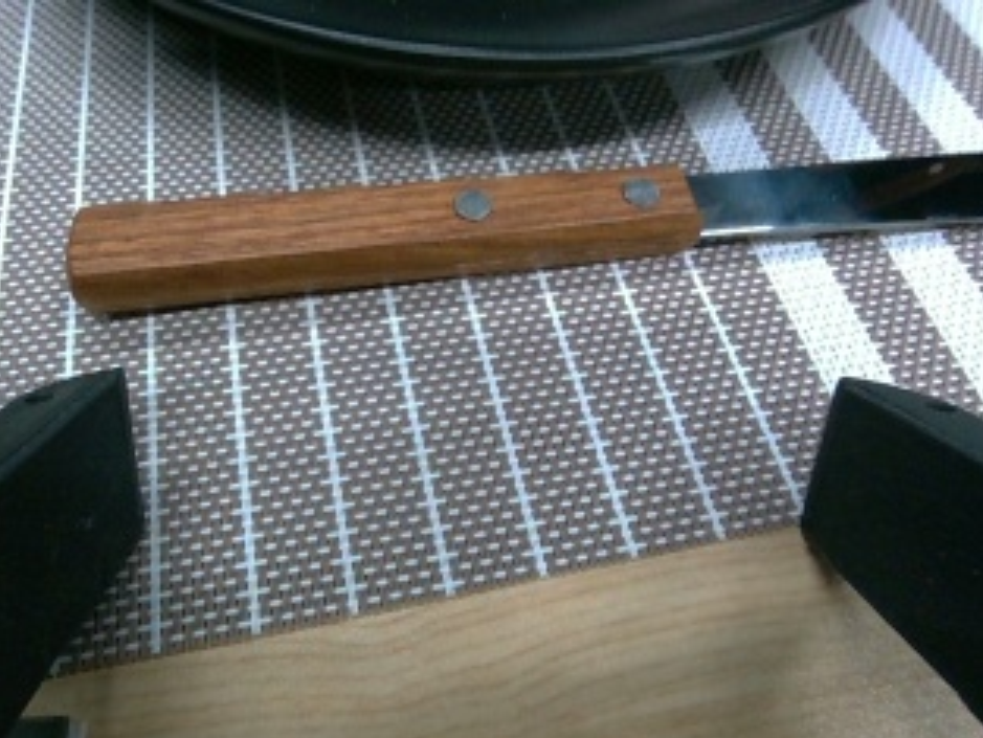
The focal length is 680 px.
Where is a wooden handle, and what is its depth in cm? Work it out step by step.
Location: (164, 255)
Edge pixels: (67, 262), (699, 214)
Apparent span = sqrt((699 - 67)^2 + (262 - 214)^2) = 634 px
Real span ≈ 9.5 cm
Depth = focal length * real span / apparent span = 680 * 9.5 / 634 = 10.2 cm
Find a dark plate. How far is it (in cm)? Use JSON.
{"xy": [444, 39], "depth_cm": 10.4}
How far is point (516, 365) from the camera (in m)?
0.10
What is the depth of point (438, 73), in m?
0.10
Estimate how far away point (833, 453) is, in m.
0.08
